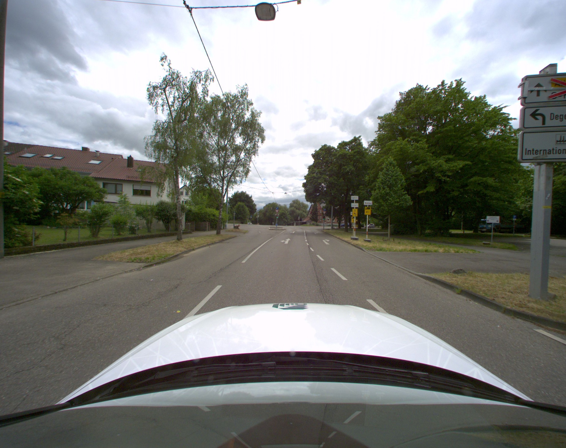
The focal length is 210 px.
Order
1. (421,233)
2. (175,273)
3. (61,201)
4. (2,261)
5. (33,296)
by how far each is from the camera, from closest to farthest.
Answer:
(33,296) → (175,273) → (2,261) → (61,201) → (421,233)

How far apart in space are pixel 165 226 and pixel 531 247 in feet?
93.6

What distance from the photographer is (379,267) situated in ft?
24.8

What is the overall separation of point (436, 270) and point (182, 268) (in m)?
8.58

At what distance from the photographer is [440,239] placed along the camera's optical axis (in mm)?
20347

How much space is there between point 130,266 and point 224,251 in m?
4.46

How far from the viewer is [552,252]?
1211cm

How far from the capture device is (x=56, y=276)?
5.91 meters

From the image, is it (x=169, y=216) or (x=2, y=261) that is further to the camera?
(x=169, y=216)

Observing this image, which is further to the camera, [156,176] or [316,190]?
[316,190]

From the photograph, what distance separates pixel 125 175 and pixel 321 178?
2507 centimetres

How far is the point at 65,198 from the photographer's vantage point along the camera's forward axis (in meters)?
17.1

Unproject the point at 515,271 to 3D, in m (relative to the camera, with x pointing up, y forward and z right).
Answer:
(-1.49, 6.53, 7.05)

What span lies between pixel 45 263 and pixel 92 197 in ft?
40.1

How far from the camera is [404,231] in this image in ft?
89.7

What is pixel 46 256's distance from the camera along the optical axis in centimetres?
822

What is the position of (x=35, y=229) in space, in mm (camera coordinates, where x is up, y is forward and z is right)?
(-303, 9179, -10918)

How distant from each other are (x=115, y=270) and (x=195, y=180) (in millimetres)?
11981

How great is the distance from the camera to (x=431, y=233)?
76.4 ft

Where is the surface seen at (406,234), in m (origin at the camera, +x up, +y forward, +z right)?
(-1.50, 26.96, 15.18)

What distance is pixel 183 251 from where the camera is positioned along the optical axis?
35.8ft

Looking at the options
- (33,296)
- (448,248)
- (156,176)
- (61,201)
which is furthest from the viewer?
(61,201)

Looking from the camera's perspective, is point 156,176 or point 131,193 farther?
point 131,193
